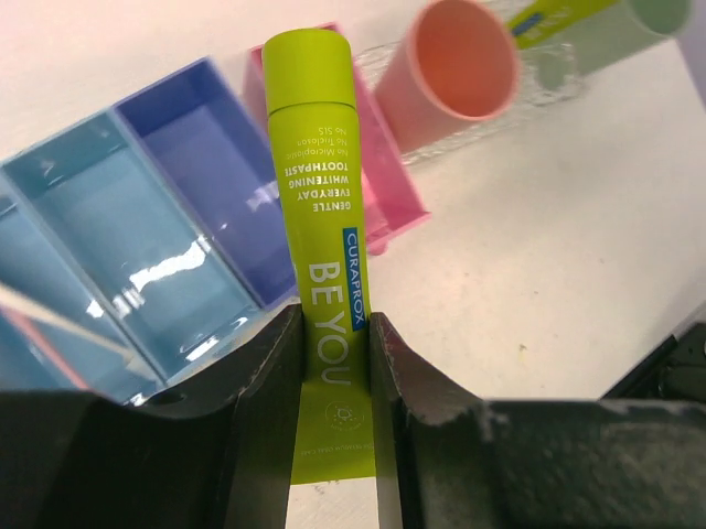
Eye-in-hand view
Q: Need the closer of the point at (574,161) and the blue bins at (167,244) to the camera.
A: That would be the blue bins at (167,244).
Q: what depth is the point at (221,112) at
A: The depth is 0.339 meters.
Q: Estimate how far from the lens the point at (435,197) is.
A: 0.428 meters or so.
Q: I'm trying to tell which is farther from the camera, the point at (73,204) or the point at (563,146).
A: The point at (563,146) is farther.
